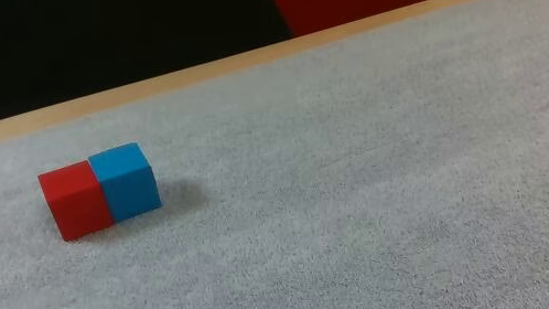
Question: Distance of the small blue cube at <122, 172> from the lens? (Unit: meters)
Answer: Approximately 0.48m.

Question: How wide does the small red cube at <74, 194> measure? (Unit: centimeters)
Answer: Approximately 4cm.

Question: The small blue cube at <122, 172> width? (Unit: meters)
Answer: Approximately 0.04m.

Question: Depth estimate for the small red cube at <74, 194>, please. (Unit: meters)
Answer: Approximately 0.47m.

